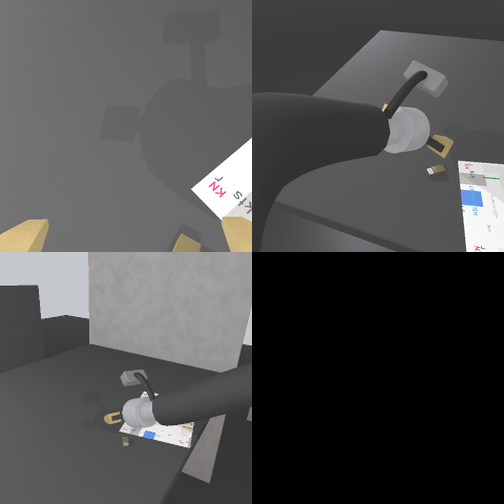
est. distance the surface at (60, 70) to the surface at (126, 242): 22 centimeters
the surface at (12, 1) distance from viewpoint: 45 centimeters
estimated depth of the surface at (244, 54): 30 centimeters
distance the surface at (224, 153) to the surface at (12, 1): 44 centimeters
